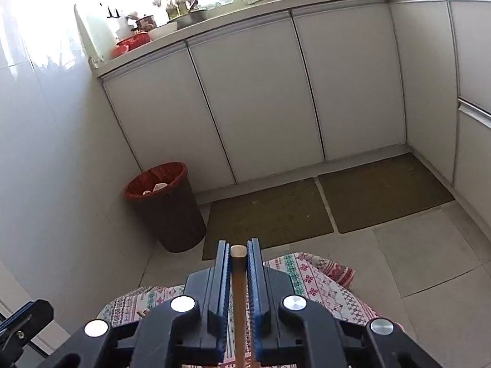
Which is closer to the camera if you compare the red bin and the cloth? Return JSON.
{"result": "cloth"}
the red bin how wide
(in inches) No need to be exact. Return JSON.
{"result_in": 9}
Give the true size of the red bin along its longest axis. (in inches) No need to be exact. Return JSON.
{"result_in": 14}
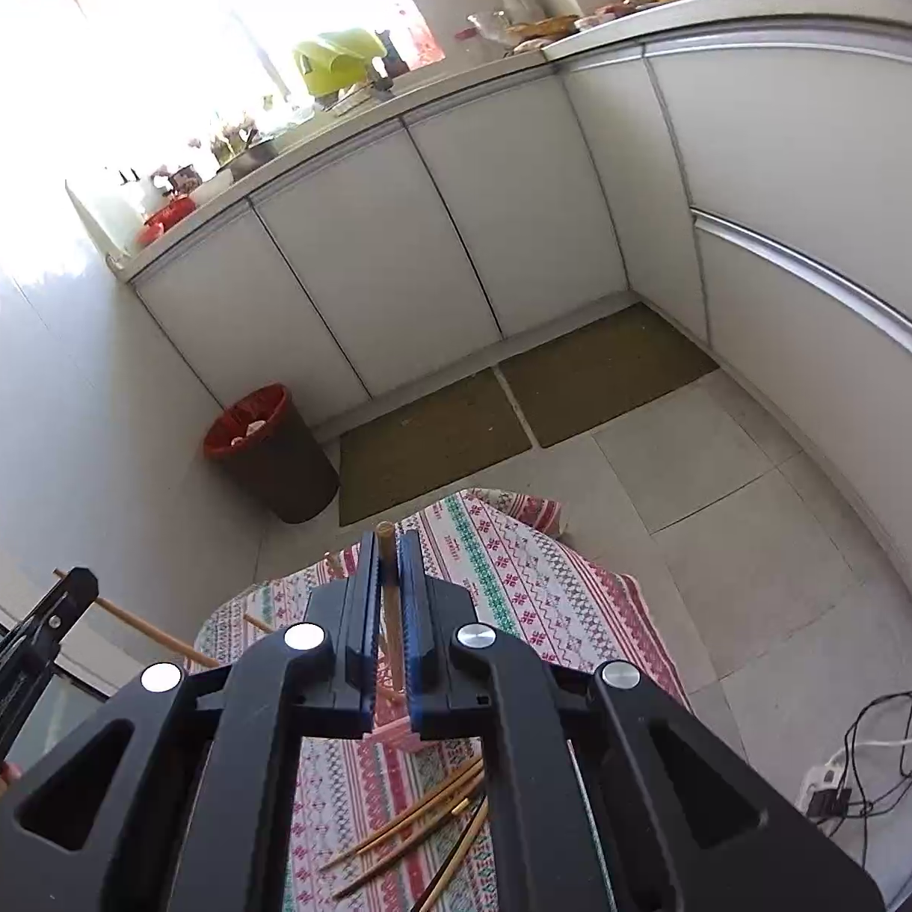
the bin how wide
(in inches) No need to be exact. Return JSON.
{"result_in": 9}
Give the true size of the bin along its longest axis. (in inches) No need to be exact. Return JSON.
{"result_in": 14}
